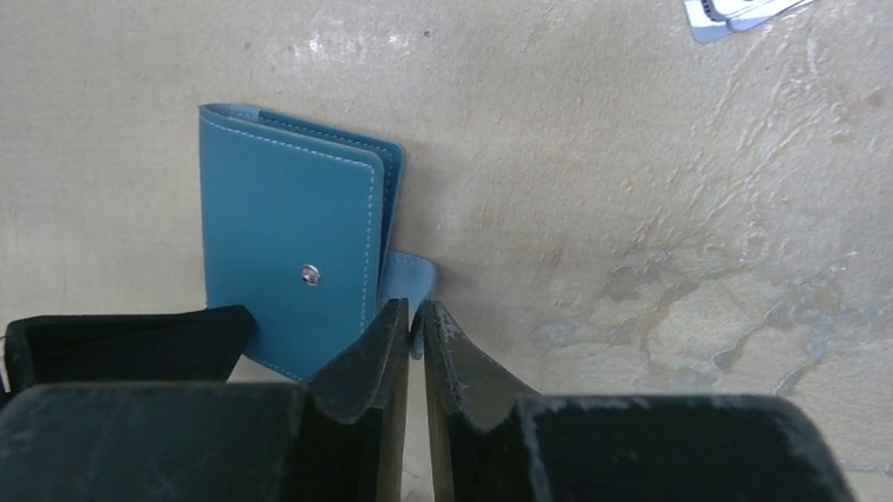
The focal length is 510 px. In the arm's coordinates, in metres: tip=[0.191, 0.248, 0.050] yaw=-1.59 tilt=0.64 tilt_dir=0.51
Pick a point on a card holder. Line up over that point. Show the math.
Card holder: pixel (299, 177)
Going straight down, the gripper lands at: (456, 269)
Offset right in the image ≈ -0.046 m
Offset up in the image ≈ 0.035 m
Image right, in the arm's axes = (cos(yaw), sin(yaw)) = (cos(-1.59), sin(-1.59)) = (-0.019, -1.000)
Image up, in the arm's axes = (-sin(yaw), cos(yaw)) = (1.000, -0.019)
Move = offset right × image right + offset up × image up = -0.046 × (-0.019, -1.000) + 0.035 × (1.000, -0.019) = (0.036, 0.045) m
New position = tip + move = (0.191, 0.248) + (0.036, 0.045) = (0.227, 0.293) m
Distance to move = √(0.036² + 0.045²) = 0.058 m
Lined up before moving (within 0.02 m)? 0.058 ≥ 0.02, so no
